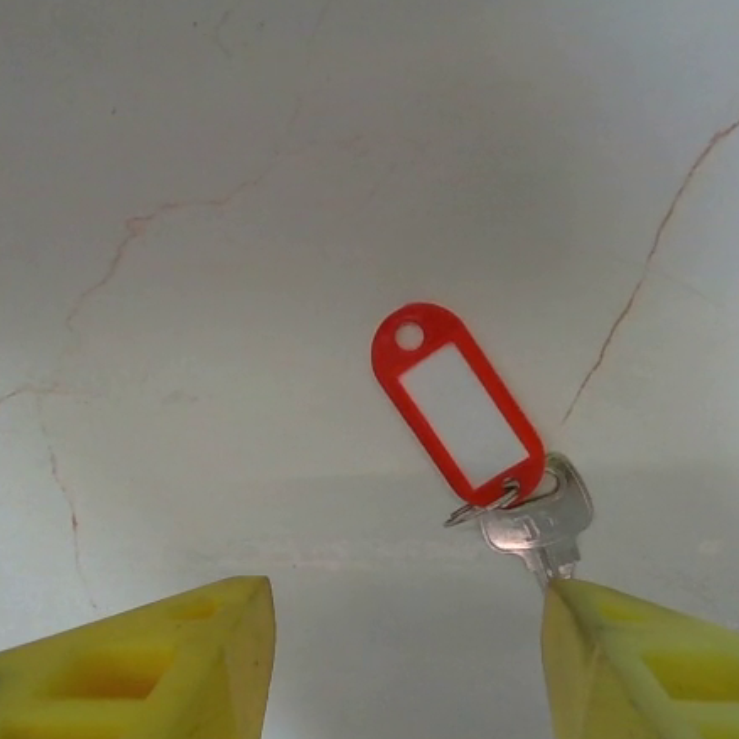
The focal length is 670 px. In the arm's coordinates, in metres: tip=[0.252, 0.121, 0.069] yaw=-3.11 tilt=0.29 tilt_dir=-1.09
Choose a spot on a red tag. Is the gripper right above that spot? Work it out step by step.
Red tag: pixel (431, 365)
Spot straight below the gripper: (440, 472)
Error right in the image ≈ -0.002 m
Error up in the image ≈ 0.025 m
Image right, in the arm's axes = (cos(yaw), sin(yaw)) = (cos(-3.11), sin(-3.11)) = (-1.000, -0.032)
Image up, in the arm's axes = (-sin(yaw), cos(yaw)) = (0.032, -1.000)
Move = error right × image right + error up × image up = -0.002 × (-1.000, -0.032) + 0.025 × (0.032, -1.000) = (0.003, -0.025) m
New position = tip + move = (0.252, 0.121) + (0.003, -0.025) = (0.255, 0.096) m
Length of the move = √(0.003² + (-0.025)²) = 0.025 m
Lined up (within 0.02 m)? 0.025 ≥ 0.02, so no
